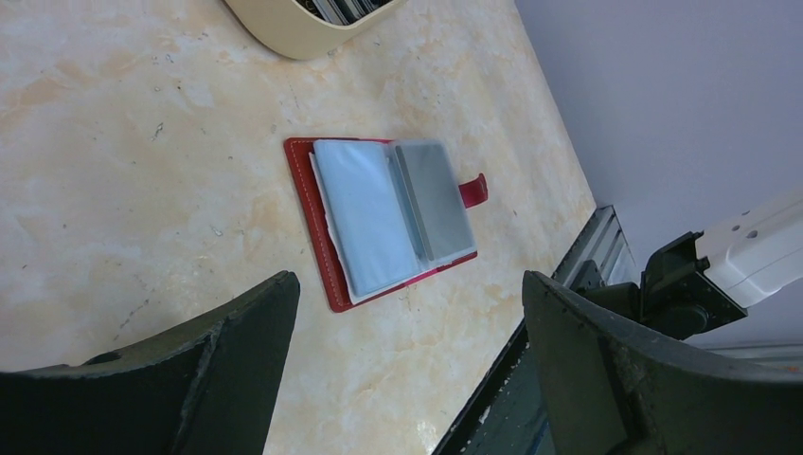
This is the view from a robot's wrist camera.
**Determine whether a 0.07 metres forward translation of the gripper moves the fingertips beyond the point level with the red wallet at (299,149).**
no

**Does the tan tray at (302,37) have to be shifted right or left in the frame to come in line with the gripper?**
right

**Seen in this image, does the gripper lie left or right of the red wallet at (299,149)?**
right

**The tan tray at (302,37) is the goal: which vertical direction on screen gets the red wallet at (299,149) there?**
up

